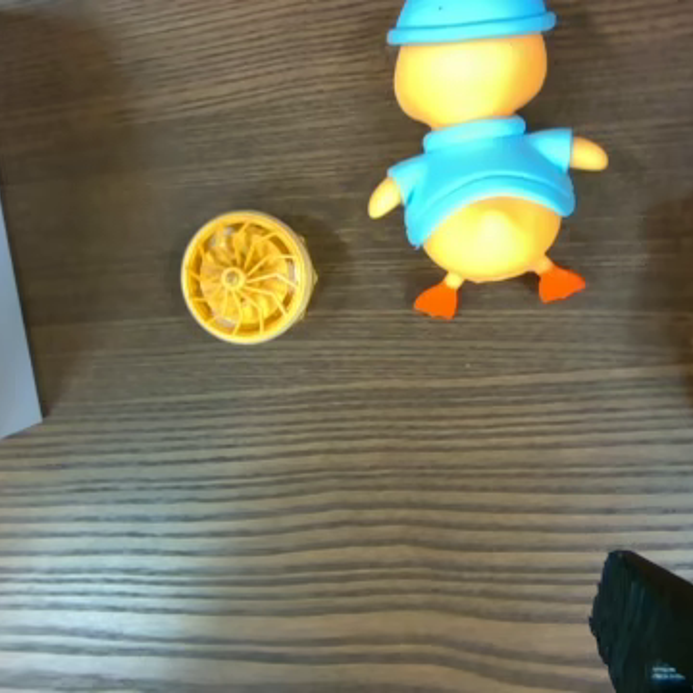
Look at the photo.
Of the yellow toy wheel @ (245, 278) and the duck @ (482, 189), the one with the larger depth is the yellow toy wheel.
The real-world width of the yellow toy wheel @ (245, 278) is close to 5 cm.
